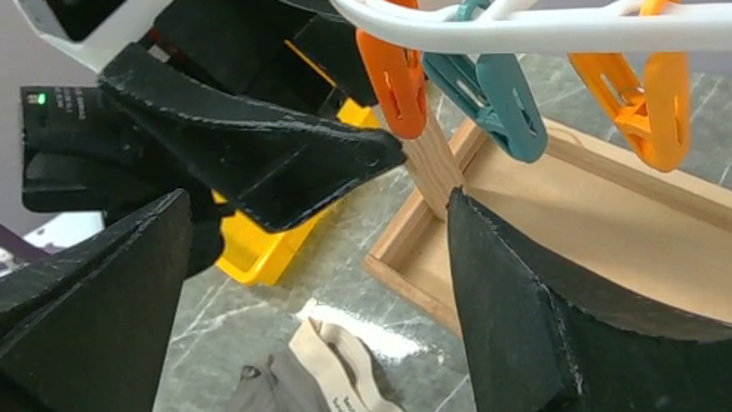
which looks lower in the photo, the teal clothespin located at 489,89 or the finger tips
In the photo, the finger tips appear lower than the teal clothespin located at 489,89.
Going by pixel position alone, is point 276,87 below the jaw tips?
No.
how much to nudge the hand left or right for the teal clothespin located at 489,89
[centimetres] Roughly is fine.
Just about 5 centimetres right.
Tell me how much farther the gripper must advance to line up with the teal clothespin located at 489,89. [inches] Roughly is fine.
The teal clothespin located at 489,89 is 2 inches ahead.
